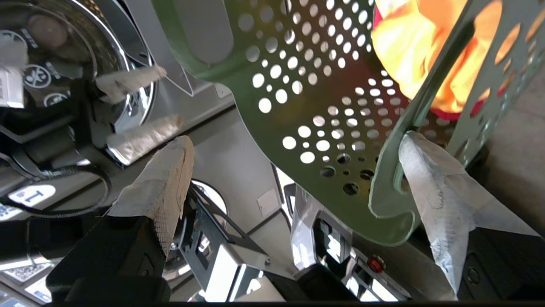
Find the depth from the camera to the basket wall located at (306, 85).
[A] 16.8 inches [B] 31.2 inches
A
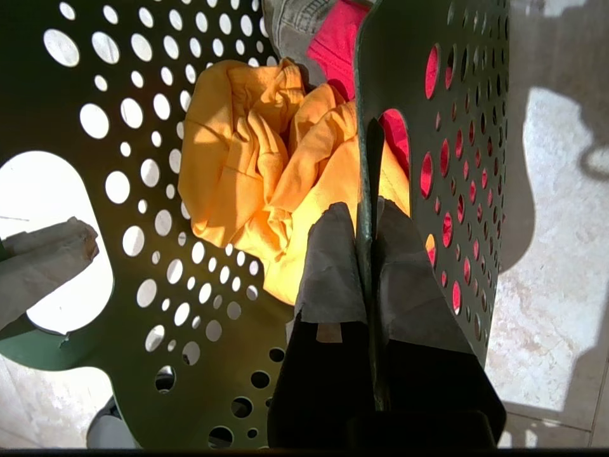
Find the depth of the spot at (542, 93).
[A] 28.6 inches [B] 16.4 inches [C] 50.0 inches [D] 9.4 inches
B
